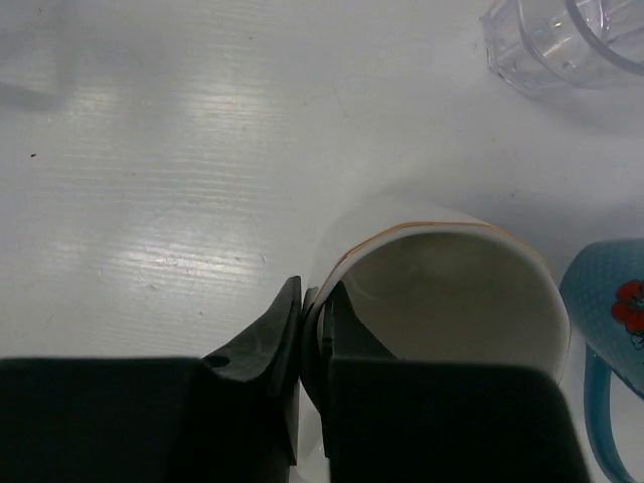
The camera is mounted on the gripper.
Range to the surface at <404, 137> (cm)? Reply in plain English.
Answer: The z-distance from the camera to the surface at <404, 137> is 22.1 centimeters.
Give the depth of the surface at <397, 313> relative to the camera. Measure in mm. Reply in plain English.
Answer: The surface at <397, 313> appears at a camera distance of 177 millimeters.
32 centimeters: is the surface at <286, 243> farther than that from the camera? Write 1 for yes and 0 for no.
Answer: 0
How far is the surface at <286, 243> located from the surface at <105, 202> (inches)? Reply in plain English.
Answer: The estimated distance from the surface at <105, 202> to the surface at <286, 243> is 4.2 inches.
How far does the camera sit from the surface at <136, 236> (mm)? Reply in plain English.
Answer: The depth of the surface at <136, 236> is 232 millimeters.
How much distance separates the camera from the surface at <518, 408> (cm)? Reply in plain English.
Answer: Seen from the camera, the surface at <518, 408> lies at a depth of 3.1 centimeters.
